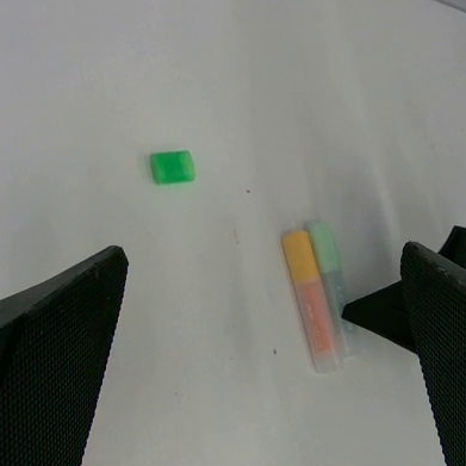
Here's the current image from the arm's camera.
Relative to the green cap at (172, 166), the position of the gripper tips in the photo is lower.
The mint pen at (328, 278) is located 26.7cm from the end effector's fingertips.
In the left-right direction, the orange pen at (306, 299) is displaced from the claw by 3.6cm to the right.
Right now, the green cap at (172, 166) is 24.0cm from the gripper tips.
